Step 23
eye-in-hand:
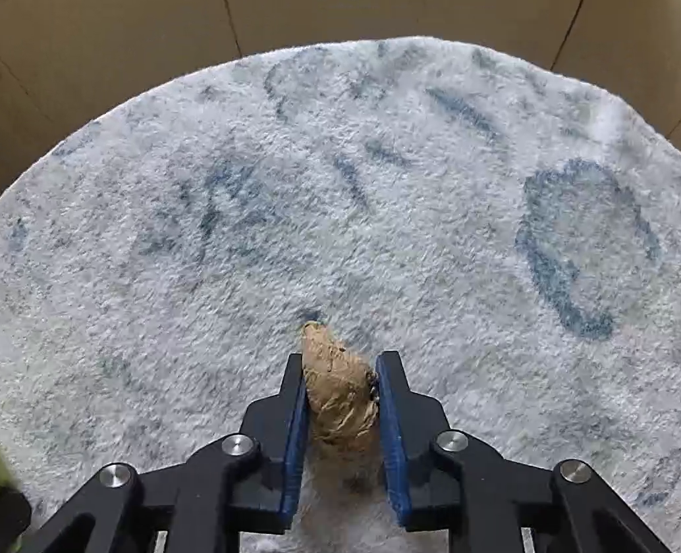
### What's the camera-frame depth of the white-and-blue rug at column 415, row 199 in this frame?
around 149 mm

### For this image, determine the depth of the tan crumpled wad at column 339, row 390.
around 107 mm

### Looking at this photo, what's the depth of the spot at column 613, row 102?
around 165 mm

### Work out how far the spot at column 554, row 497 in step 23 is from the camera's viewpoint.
around 66 mm

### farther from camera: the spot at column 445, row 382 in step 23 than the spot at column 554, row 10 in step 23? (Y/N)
N

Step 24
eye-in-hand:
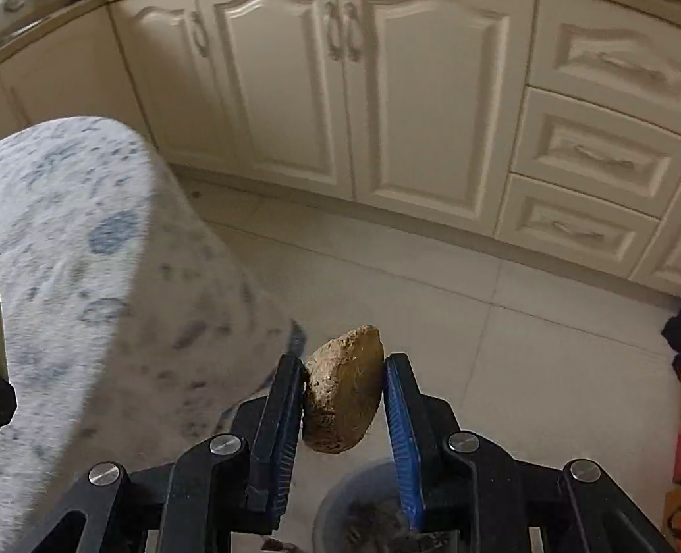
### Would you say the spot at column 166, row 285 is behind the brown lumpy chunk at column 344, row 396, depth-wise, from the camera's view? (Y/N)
Y

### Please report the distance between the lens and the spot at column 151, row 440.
around 202 mm

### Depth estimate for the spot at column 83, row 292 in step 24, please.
around 204 mm

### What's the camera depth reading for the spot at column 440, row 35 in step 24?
around 698 mm

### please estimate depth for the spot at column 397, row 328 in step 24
around 996 mm

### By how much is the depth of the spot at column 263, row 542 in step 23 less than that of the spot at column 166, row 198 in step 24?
160 mm

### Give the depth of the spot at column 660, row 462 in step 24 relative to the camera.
around 675 mm

